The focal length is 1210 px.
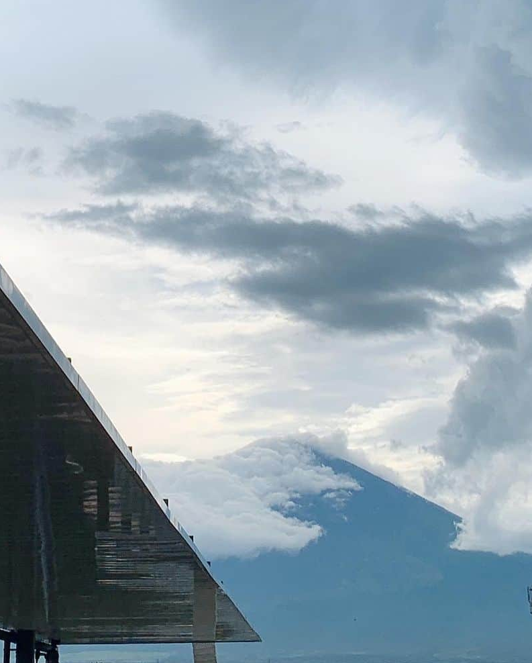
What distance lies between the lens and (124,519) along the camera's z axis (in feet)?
49.7

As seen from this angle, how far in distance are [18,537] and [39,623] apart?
47.7ft

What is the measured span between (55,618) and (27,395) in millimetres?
20697

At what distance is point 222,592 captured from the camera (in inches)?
1012

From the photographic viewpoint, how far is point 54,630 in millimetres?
32889

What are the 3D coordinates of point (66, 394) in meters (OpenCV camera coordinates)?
(-1.52, 0.48, 9.19)

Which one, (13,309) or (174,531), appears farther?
(174,531)

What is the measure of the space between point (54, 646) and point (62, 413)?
2895 centimetres

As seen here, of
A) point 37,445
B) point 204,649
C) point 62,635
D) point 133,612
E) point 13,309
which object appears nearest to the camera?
point 13,309

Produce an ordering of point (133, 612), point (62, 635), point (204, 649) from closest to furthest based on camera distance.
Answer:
1. point (133, 612)
2. point (62, 635)
3. point (204, 649)

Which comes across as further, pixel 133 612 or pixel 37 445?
pixel 133 612

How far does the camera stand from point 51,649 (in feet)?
120

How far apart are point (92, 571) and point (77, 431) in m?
10.1

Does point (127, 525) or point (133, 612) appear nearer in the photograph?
point (127, 525)

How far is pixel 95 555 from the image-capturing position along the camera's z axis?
18.0 metres

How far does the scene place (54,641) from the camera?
36783 millimetres

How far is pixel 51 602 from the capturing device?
2499 centimetres

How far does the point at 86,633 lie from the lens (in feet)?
114

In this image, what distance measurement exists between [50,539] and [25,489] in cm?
366

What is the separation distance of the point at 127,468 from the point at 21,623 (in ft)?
62.9

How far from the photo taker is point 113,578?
21.1 meters

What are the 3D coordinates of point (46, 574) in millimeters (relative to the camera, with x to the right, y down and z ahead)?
(-3698, 4102, 20364)

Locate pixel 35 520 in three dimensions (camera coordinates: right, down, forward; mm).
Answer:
(-2845, 2329, 14905)
